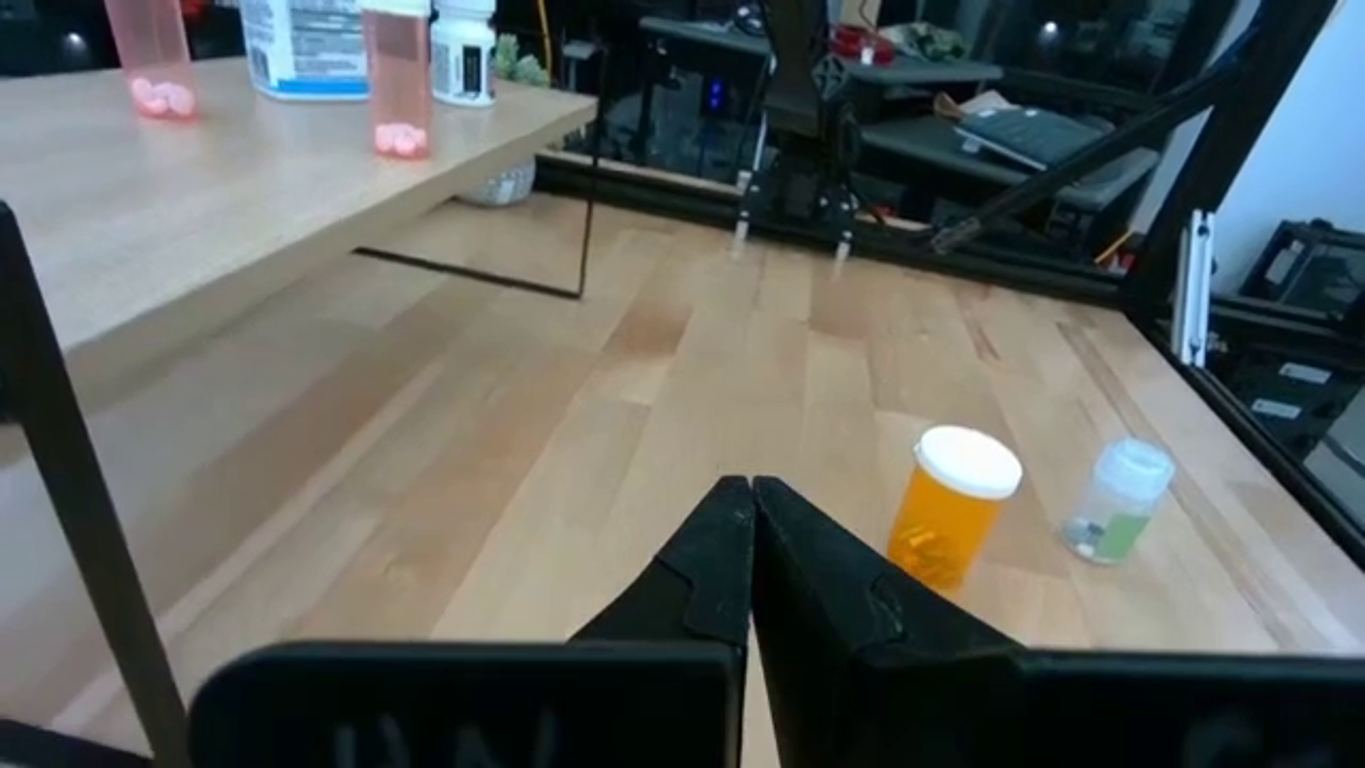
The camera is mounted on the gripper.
To guide a person at the camera from the white cap at (965, 457) to the pink bottle at (163, 65), do I say go left or right?
Answer:
left
To drag the pink bottle at (163, 65) toward the centre of the photo, which way should it be pulled, left or right?
Answer:
right
If the robot collected items in top-down order as shown in the photo, which of the white cap at (965, 457) or the pink bottle at (163, 65) would be collected earlier?
Answer:
the pink bottle
